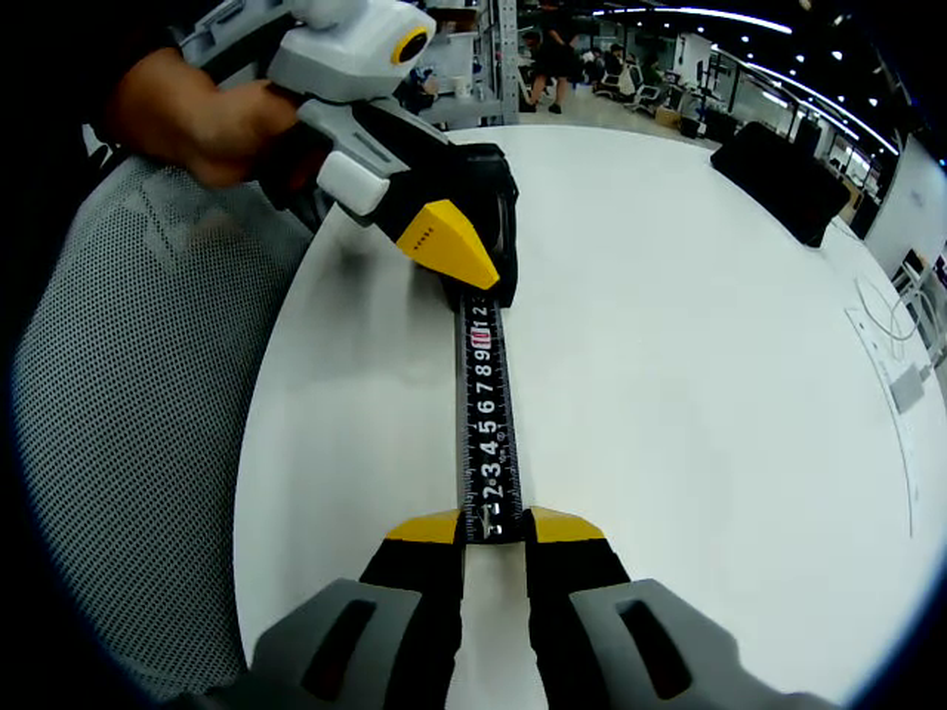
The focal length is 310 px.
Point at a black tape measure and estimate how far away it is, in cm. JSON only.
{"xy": [491, 496], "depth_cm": 11.5}
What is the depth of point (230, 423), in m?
0.167
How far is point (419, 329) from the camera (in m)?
0.182
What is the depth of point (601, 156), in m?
0.326
